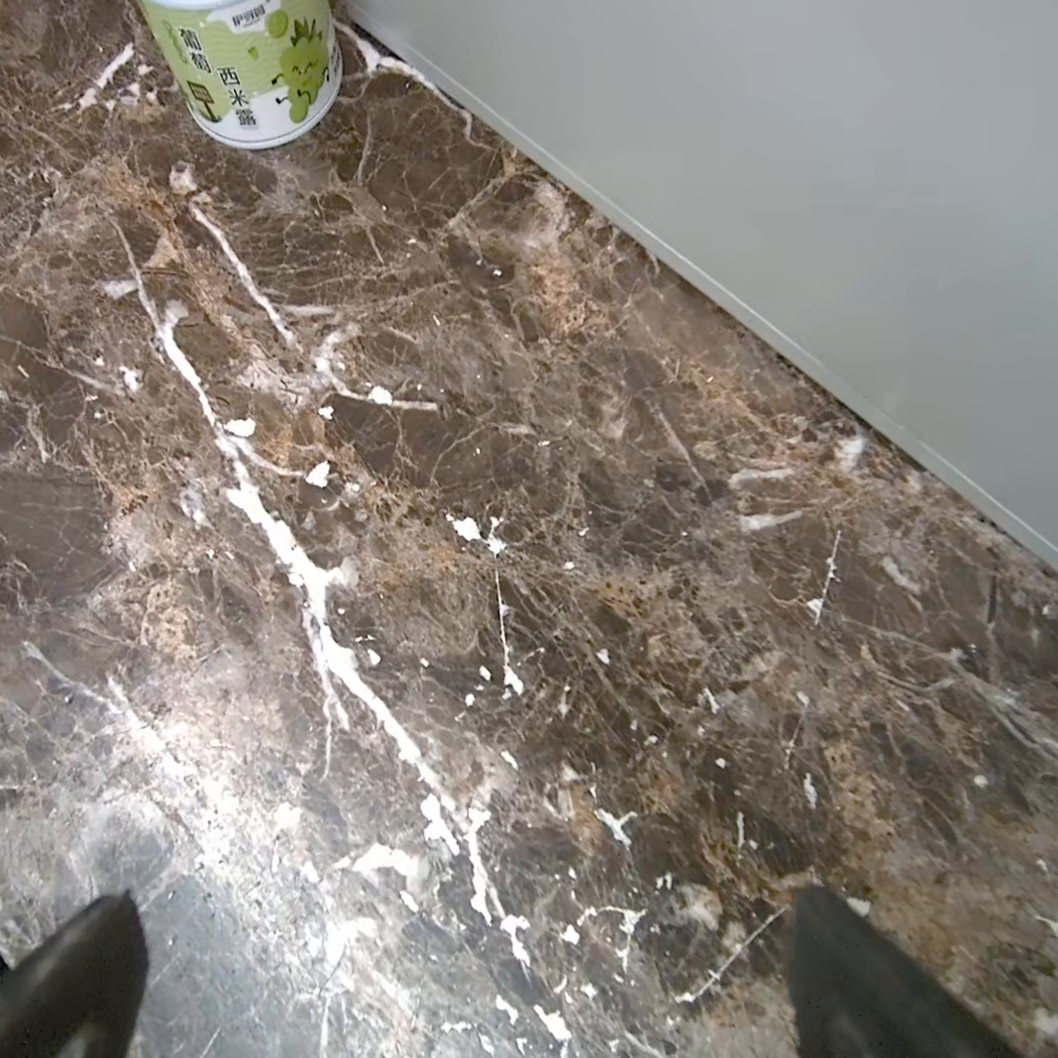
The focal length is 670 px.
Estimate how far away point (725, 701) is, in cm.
23.6
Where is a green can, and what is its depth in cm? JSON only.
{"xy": [241, 23], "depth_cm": 25.2}
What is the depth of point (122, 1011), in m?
0.092
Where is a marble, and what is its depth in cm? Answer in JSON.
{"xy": [360, 588], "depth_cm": 25.4}
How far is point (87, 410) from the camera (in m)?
0.279
